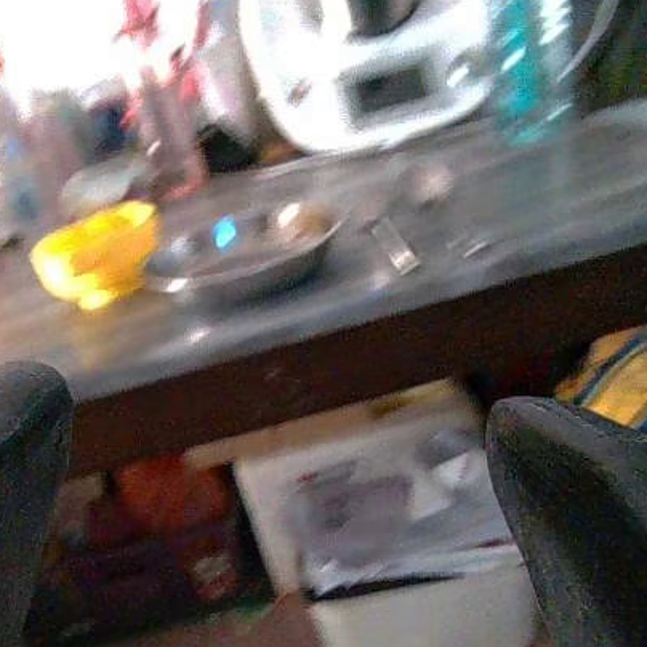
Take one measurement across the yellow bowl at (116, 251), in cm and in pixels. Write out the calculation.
Physical size ~ 10.3 cm
Edges: (42, 284), (158, 233)
Apparent size = sqrt((158 - 42)**2 + (284 - 233)**2) = 127 px
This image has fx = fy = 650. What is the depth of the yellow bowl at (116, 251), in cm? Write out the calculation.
Distance = focal length * physical size / apparent size = 650 * 10.3 / 127 = 52.7 cm
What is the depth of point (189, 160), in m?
0.90
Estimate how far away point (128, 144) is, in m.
0.95
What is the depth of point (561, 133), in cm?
64.4
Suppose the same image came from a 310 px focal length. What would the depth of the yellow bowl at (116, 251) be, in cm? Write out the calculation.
Distance = focal length * physical size / apparent size = 310 * 10.3 / 127 = 25.1 cm
